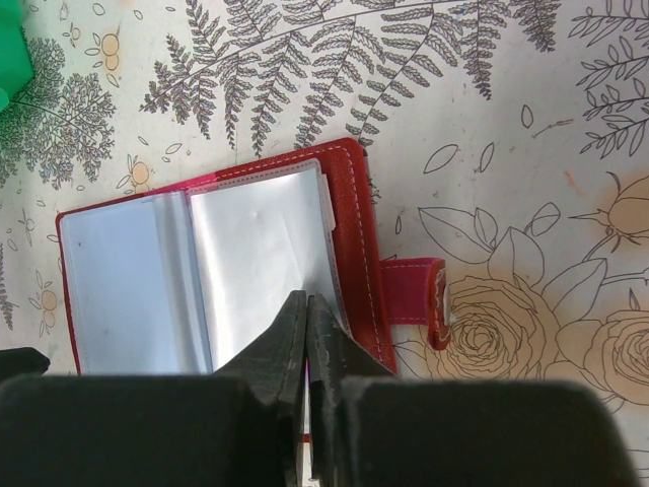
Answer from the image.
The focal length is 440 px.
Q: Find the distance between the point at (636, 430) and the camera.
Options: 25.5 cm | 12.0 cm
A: 12.0 cm
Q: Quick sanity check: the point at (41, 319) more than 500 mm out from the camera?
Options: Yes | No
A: No
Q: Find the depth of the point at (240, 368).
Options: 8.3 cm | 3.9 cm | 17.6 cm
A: 8.3 cm
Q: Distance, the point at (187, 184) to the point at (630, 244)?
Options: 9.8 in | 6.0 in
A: 6.0 in
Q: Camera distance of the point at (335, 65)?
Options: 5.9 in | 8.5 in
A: 5.9 in
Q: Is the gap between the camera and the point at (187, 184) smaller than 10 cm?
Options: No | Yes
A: No
